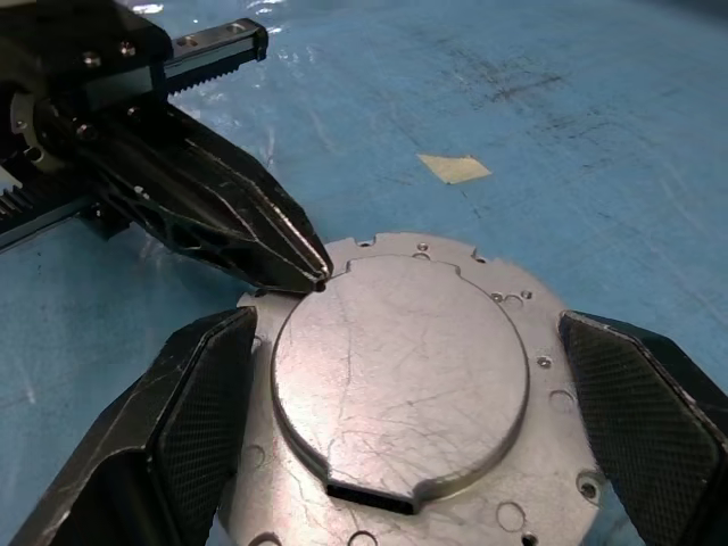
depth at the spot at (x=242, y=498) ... 78 mm.
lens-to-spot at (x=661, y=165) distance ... 213 mm.
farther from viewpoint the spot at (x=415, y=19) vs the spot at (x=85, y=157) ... The spot at (x=415, y=19).
